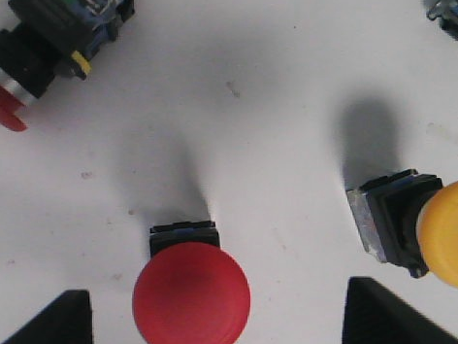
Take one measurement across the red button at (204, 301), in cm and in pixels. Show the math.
Actual span ≈ 3.9 cm
Opposite edges: (133, 301), (249, 301)
Span in the image = 249 - 133 = 116 px
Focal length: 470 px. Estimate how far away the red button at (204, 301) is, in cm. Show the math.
Distance = focal length · actual span / span in the image = 470 · 3.9 / 116 = 15.8 cm
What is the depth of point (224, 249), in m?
0.231
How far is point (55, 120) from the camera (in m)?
0.221
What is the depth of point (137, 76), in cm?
22.4
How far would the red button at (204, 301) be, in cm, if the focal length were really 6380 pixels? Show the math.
Distance = focal length · actual span / span in the image = 6380 · 3.9 / 116 = 214.5 cm
